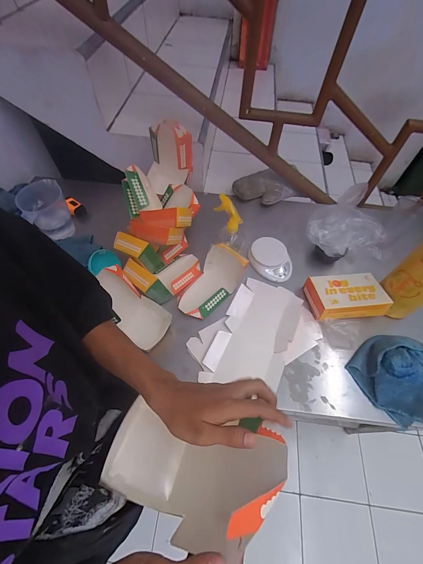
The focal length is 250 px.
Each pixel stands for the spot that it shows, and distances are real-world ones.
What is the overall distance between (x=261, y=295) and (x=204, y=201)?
1.506 ft

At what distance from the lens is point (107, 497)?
0.389 meters

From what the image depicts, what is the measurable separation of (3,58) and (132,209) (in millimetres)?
544

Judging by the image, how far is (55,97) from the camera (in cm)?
75.8

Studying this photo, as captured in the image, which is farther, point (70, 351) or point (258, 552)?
point (258, 552)

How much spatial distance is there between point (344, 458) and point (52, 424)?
53.11 inches

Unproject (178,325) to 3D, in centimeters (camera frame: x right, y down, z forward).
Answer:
(-8.6, 11.4, 66.0)

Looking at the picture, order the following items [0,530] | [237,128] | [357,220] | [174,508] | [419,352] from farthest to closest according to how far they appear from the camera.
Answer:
[237,128] > [357,220] > [419,352] > [174,508] > [0,530]

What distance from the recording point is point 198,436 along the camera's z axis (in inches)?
10.67

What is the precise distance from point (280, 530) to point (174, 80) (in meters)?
1.679

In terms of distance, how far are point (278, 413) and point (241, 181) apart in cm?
80.5

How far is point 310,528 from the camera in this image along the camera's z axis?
106.2 cm

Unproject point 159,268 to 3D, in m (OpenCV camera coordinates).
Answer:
(-0.152, -0.038, 0.738)

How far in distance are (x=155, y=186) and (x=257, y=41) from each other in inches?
17.93

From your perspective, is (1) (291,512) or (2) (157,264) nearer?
(2) (157,264)

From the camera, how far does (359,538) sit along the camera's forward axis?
1048 mm

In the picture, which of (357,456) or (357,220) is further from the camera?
(357,456)

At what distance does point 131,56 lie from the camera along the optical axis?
64.6 centimetres

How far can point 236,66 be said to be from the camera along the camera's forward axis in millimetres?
1512

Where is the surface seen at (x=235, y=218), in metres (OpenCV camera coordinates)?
(0.063, -0.169, 0.674)

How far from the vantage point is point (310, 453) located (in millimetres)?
1197

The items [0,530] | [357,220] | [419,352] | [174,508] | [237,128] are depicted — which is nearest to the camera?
[0,530]

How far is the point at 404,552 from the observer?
103.3 cm
